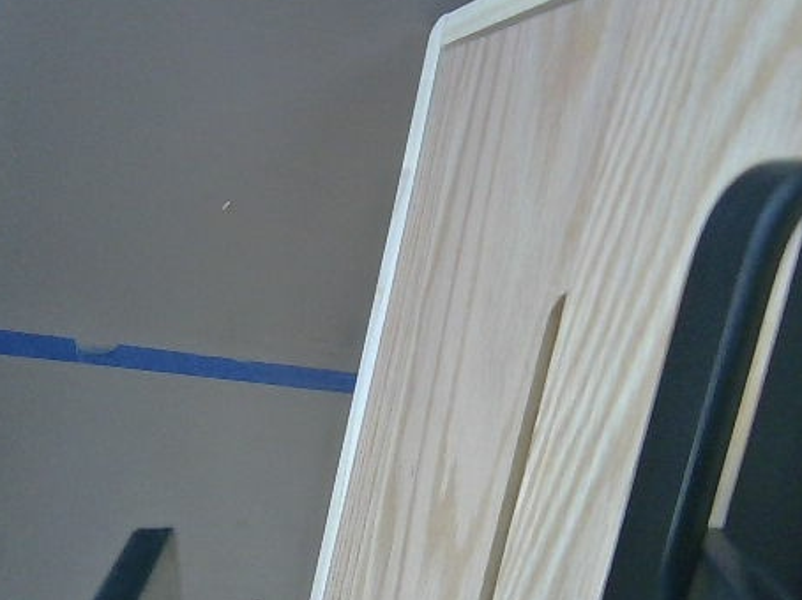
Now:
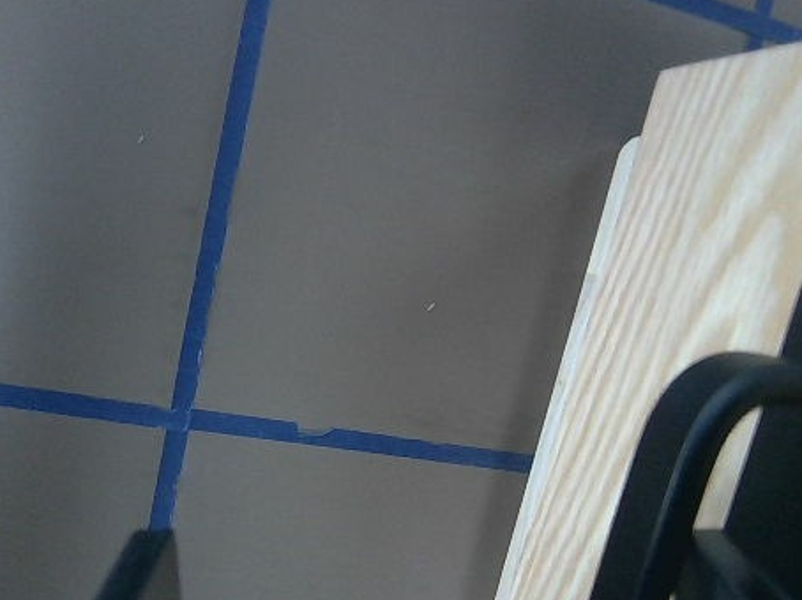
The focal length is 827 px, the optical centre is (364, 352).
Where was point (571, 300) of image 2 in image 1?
[387, 200]
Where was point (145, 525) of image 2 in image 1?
out of view
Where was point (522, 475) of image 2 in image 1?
[344, 396]
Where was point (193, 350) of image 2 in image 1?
out of view
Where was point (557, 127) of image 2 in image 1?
[358, 3]
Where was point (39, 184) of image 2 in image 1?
out of view
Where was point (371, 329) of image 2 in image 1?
[157, 230]
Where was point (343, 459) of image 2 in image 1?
[134, 381]
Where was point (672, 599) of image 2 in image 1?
on the gripper
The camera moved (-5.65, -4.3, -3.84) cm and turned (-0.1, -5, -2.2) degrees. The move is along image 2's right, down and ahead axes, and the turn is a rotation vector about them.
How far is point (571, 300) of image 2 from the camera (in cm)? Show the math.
Same point in image 1: (387, 200)
Lens distortion: small
With the camera's turn undone = (387, 200) rotated by (0.1, 5, 2.2) degrees = (465, 200)
Shift in x = 465 - 571 = -106 px
Pixels from centre = 465 - 364 = 101 px
Depth = (focal length × move right - pixels from centre × move ahead) / shift = (827 × (-5.65) - 101 × (-3.84)) / (-106) = (-4672.55 - (-387.84)) / (-106) = -4284.71 / (-106) = 40.4 cm
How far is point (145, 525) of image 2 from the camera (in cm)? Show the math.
Same point in image 1: out of view, so can't triangulate
Depth ≈ 37.5 cm
